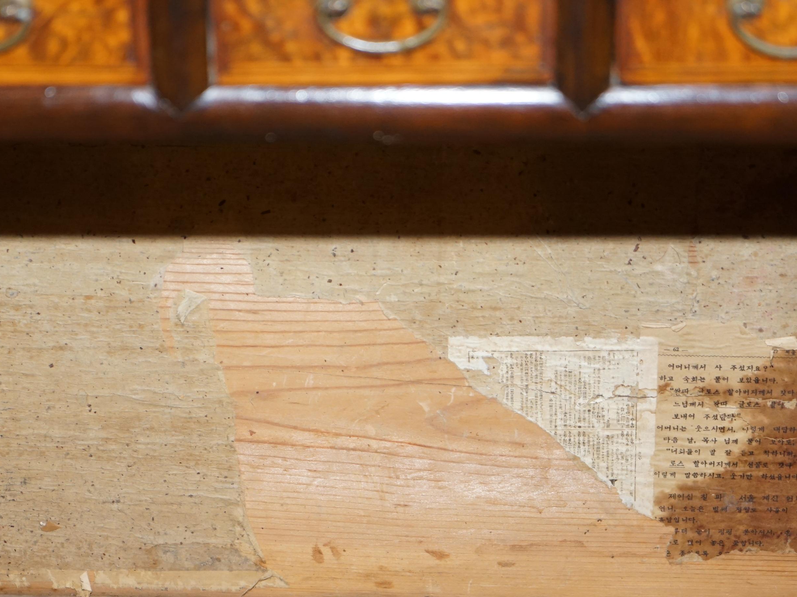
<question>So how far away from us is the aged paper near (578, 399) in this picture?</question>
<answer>I'd say 70.2 centimetres.</answer>
